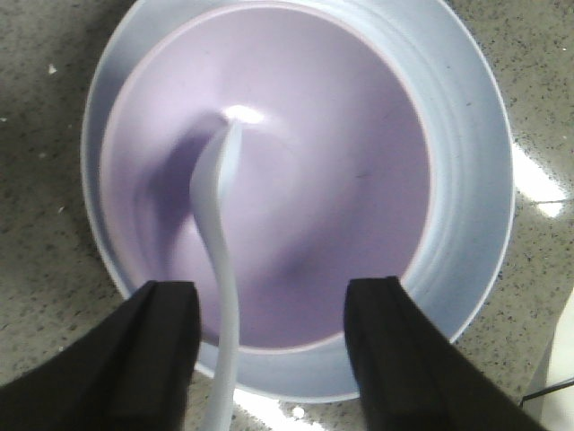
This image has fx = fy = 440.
Q1. how far is it the point at (x=445, y=92) to the point at (x=492, y=41)
[A] 2.6 centimeters
[B] 7.1 centimeters
[C] 4.3 centimeters
[D] 1.6 centimeters
A1. [B] 7.1 centimeters

Q2. The point at (x=491, y=140) and the point at (x=158, y=291): which one is nearer to the camera?
[A] the point at (x=158, y=291)
[B] the point at (x=491, y=140)
A2. [A] the point at (x=158, y=291)

Q3. Say the depth of the point at (x=492, y=41).
[A] 17.6 centimeters
[B] 29.7 centimeters
A3. [B] 29.7 centimeters

Q4. Need to know if the point at (x=433, y=408) is further from the camera than the point at (x=266, y=28).
[A] Yes
[B] No
A4. [B] No

Q5. What's the camera depth reading for the point at (x=337, y=169)?
[A] 36.1 centimeters
[B] 22.4 centimeters
A5. [B] 22.4 centimeters

